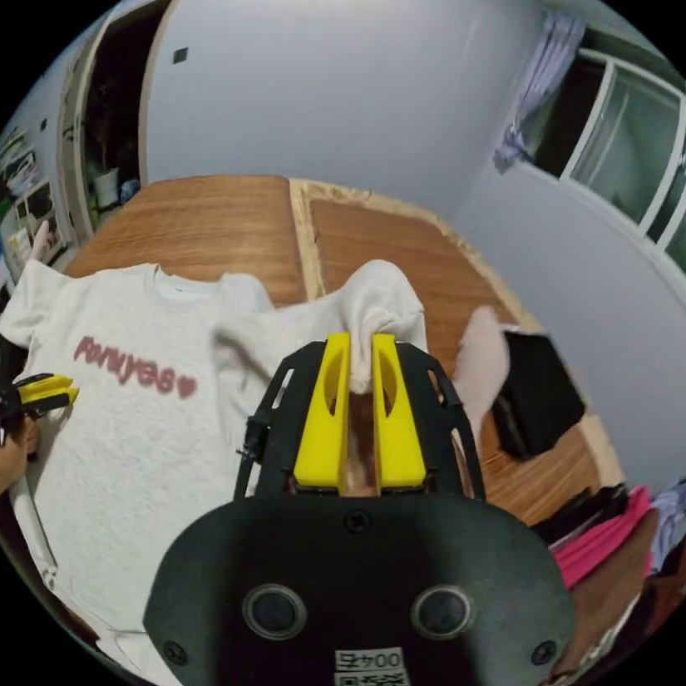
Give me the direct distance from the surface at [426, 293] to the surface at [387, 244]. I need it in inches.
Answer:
That's roughly 9.6 in.
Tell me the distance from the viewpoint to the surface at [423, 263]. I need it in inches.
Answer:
Around 27.3 in.
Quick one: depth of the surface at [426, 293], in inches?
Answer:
Depth: 23.1 in.
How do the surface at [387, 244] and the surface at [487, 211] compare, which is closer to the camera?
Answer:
The surface at [387, 244] is closer to the camera.
